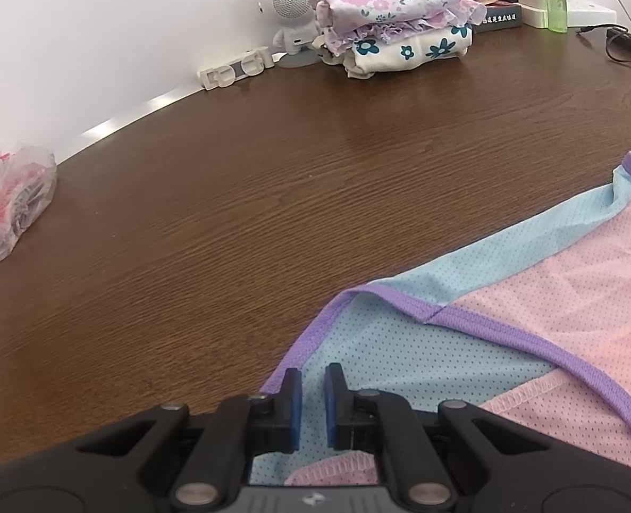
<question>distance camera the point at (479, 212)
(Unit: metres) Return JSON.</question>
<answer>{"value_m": 0.22}</answer>
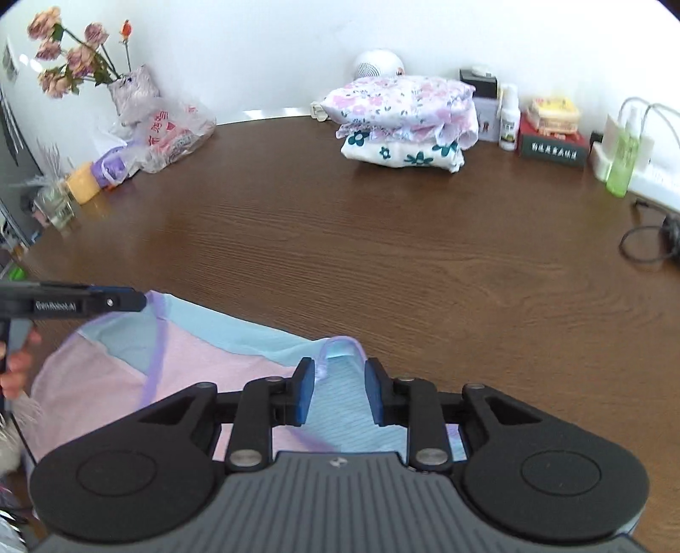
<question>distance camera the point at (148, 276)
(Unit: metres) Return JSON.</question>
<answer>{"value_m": 0.33}</answer>
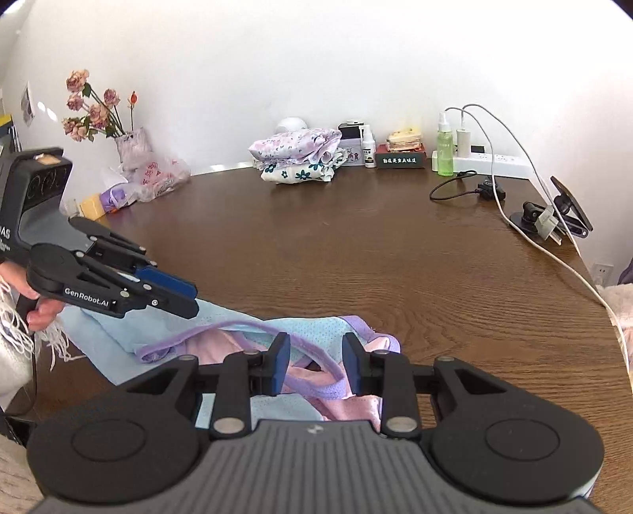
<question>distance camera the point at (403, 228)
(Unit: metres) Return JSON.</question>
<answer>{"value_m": 0.38}</answer>
